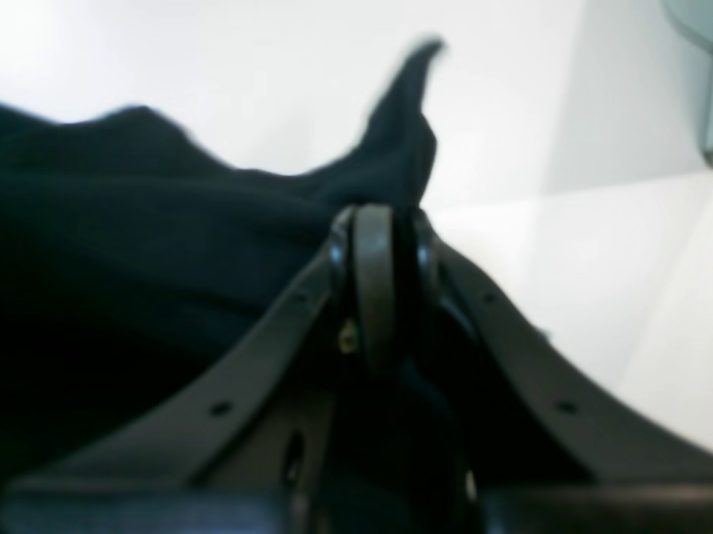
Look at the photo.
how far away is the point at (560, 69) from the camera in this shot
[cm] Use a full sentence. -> The camera is separated from the point at (560, 69) by 27cm.
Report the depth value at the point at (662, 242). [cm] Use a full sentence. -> The z-distance from the camera to the point at (662, 242) is 27cm.
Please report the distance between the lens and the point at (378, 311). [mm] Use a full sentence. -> Along the camera's viewing axis, the point at (378, 311) is 100mm out.
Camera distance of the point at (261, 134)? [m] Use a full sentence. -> The estimated depth of the point at (261, 134) from the camera is 0.22m.
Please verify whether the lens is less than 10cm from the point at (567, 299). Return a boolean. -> false
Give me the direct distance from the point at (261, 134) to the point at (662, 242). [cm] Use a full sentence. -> The segment joining the point at (261, 134) and the point at (662, 242) has a length of 28cm.
